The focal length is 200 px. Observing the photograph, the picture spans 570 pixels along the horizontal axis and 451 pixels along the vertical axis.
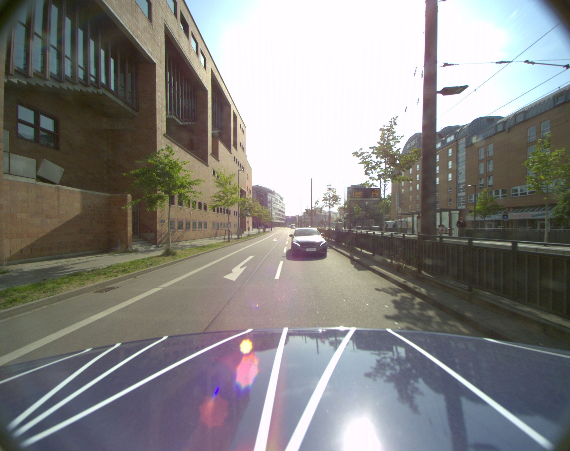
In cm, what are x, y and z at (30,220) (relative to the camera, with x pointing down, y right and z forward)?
(-27, -1030, 807)

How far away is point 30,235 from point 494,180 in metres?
54.3

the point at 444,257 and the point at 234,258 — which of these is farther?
the point at 234,258

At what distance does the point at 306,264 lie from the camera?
8.60 m

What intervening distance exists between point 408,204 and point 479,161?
80.1 feet

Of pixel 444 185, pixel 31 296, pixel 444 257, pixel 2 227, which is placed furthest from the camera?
pixel 444 185

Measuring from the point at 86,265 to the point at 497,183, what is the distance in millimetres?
52456

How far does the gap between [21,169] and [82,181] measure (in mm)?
5307

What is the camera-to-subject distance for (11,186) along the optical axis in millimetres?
7527

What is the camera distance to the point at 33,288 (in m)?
5.53

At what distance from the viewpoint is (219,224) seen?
2570 centimetres

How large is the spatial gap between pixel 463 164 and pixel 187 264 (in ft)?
178

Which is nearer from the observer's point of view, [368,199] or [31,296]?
[31,296]

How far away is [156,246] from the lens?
46.0 ft

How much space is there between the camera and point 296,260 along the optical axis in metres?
9.52

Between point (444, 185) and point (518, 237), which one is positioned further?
point (444, 185)

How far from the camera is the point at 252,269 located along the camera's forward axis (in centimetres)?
805

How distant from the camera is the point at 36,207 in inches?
325

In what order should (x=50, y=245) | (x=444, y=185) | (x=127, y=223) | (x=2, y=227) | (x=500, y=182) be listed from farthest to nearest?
(x=444, y=185) > (x=500, y=182) > (x=127, y=223) > (x=50, y=245) > (x=2, y=227)

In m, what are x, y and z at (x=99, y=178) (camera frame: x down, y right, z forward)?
(-3.33, -12.67, 13.61)

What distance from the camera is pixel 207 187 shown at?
73.1 feet

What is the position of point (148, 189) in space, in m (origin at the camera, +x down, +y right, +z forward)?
(-1.78, -6.47, 9.44)

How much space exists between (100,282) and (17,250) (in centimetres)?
472
